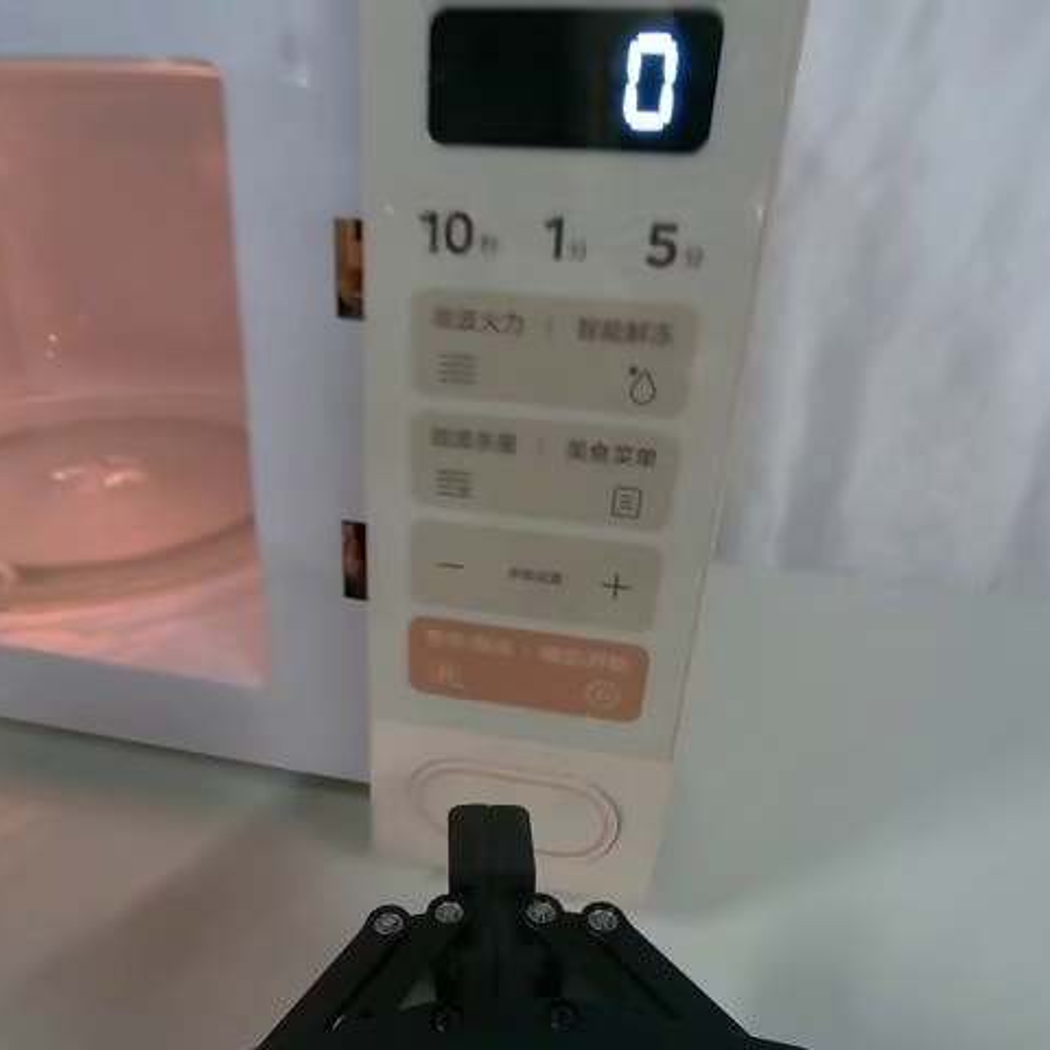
Camera distance of the display in inches? 6.1
Camera distance of the orange key in inches? 8.4
Camera distance of the button in inches? 9.1
Estimate the actual length of the orange key. (Unit: inches) 2.3
